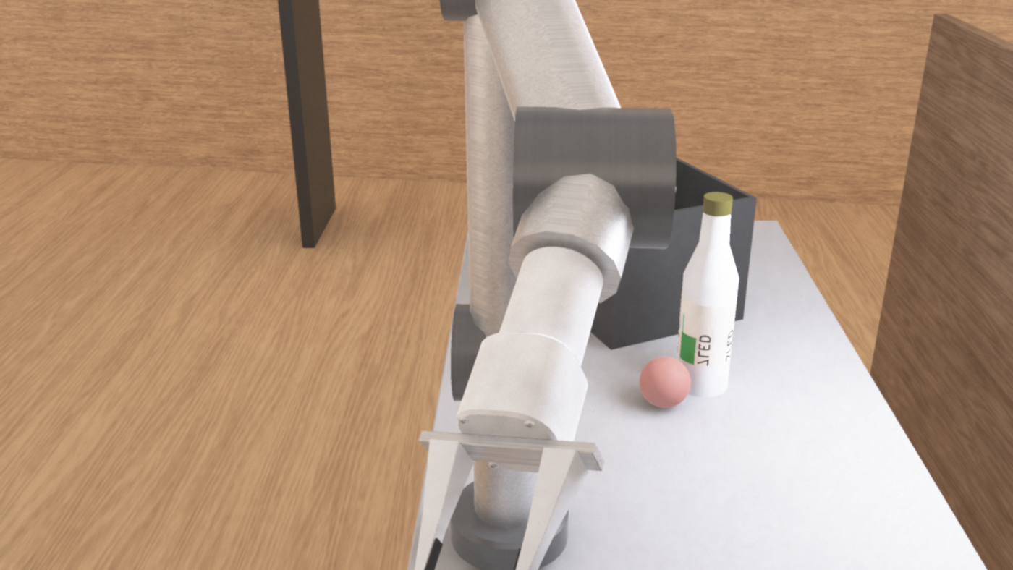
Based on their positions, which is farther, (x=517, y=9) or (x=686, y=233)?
(x=686, y=233)

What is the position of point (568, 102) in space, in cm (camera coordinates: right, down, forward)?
(3.6, -10.5, 56.5)

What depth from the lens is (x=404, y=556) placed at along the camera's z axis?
6.944 feet

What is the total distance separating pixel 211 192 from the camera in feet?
13.879

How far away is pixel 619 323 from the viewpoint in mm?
1204

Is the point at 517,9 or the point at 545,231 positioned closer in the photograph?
the point at 545,231

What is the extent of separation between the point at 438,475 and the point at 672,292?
2.620ft

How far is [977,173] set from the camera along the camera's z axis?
4.347 feet

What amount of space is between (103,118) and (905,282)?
391.9 centimetres

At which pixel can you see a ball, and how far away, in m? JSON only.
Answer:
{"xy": [664, 382], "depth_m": 1.061}

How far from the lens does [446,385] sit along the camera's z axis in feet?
3.739

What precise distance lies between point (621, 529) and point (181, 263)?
2949mm

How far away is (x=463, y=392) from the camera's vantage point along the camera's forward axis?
0.789 meters

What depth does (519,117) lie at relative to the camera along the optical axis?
0.548 meters

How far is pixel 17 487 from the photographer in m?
2.342

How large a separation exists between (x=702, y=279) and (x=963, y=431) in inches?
22.05

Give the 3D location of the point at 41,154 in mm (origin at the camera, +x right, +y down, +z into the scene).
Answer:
(-2203, -619, 4635)
